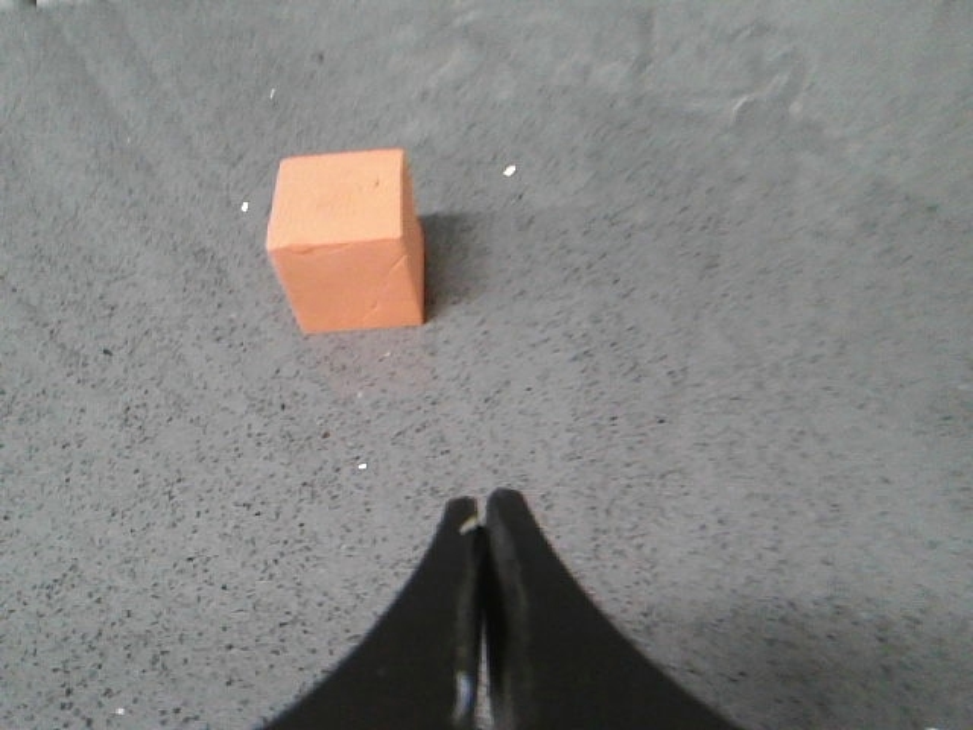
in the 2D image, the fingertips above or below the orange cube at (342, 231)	below
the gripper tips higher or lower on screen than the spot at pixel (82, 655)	higher
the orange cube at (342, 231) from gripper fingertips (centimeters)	23.3
